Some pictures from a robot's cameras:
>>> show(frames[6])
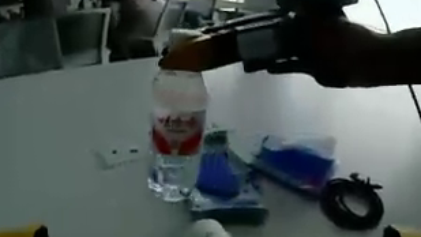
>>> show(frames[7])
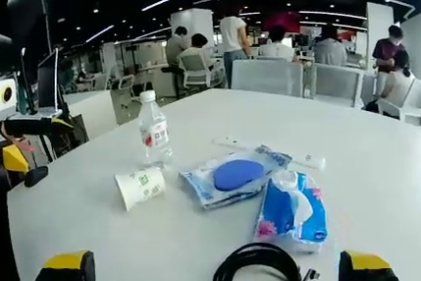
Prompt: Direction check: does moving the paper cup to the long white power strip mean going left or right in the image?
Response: right

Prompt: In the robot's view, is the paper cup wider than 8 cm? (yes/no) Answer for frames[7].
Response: no

